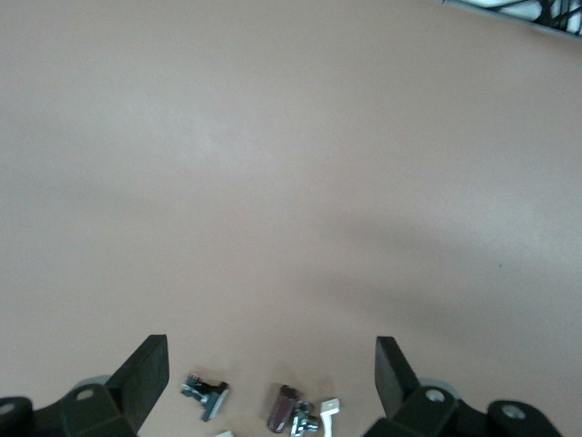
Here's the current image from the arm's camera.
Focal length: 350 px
* **viewer distance to the spot at pixel (205, 24) (cm):** 48
* **straight-line distance the spot at pixel (51, 163) to the spot at pixel (152, 386) (cm):** 50
* **the spot at pixel (95, 116) distance from lens (cm):** 50
* **depth to the spot at pixel (159, 168) (cm):** 50
* **the spot at pixel (541, 66) depth estimate (cm):** 46
* **the spot at pixel (152, 386) observed depth (cm):** 14
* **distance between the spot at pixel (205, 24) and the spot at pixel (541, 66) (cm):** 45
* **the spot at pixel (505, 55) → the spot at pixel (159, 168) length (cm):** 49
